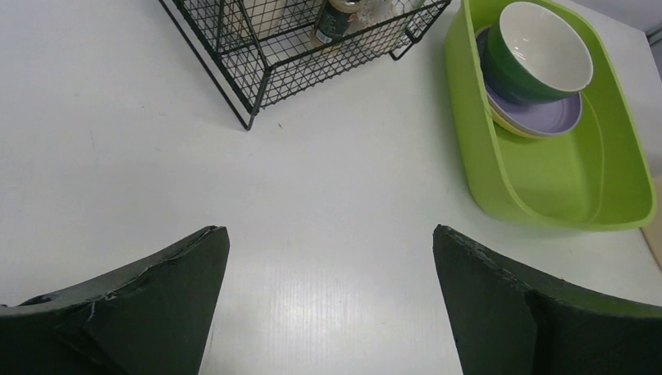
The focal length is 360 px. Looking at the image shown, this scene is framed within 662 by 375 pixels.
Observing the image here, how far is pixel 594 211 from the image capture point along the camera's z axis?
0.524 metres

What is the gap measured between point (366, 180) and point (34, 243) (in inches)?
12.61

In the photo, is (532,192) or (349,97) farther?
(532,192)

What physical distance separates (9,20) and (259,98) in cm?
26.1

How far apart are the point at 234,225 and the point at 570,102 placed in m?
0.539

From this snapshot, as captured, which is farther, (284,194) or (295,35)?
(295,35)

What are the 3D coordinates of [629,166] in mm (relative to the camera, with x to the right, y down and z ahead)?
(432, -31, 506)

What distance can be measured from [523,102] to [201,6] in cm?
44.9

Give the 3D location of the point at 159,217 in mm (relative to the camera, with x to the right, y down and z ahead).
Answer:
(-161, 28, 334)

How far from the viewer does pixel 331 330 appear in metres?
0.354

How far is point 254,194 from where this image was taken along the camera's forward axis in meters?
0.372

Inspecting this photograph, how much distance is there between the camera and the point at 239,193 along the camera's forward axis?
14.44 inches

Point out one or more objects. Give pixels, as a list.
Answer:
- wire rack [292,56]

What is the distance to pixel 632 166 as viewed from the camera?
1.651ft

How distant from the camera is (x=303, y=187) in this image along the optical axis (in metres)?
0.392

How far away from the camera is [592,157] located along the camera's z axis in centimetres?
55.2

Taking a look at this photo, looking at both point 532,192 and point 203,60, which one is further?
point 532,192

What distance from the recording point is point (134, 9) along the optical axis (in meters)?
0.392
